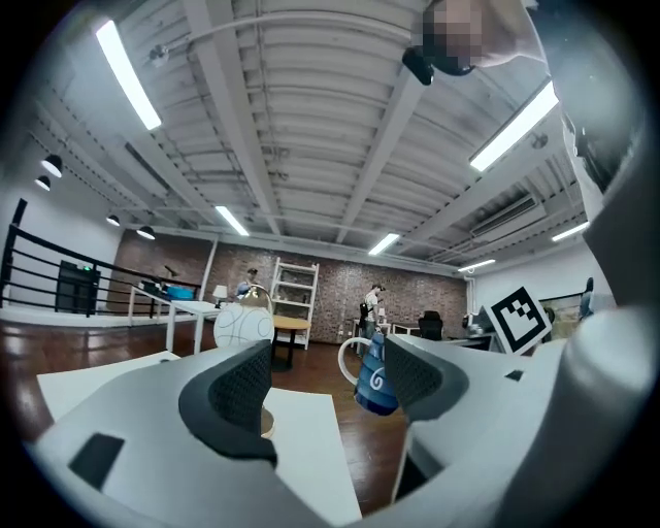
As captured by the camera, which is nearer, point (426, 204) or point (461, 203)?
point (461, 203)

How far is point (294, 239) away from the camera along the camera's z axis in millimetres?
4010

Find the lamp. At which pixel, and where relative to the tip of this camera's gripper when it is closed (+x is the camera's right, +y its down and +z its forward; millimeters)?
(242,326), offset (-178, 79, 170)

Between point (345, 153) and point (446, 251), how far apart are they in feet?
12.846

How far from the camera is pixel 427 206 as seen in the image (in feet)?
8.455

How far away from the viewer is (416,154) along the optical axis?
1.623 m

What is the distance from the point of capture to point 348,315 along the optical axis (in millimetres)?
4240

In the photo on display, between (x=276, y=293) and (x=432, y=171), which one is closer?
(x=432, y=171)

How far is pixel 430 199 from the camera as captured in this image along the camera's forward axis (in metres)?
2.380

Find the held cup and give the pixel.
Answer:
(374, 376)

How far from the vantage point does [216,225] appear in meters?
3.847

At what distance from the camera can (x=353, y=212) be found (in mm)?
2744

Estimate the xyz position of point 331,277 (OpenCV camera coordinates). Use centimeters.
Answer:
(13.0, 47.9, 444.8)

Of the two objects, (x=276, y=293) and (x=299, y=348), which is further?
(x=276, y=293)

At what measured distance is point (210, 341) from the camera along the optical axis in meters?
2.437

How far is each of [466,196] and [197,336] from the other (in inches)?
178.96

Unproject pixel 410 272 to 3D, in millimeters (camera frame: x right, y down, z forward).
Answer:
(2785, 380, 4788)

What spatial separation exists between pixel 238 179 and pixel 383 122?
2552mm

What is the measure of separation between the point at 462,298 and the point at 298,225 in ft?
21.419
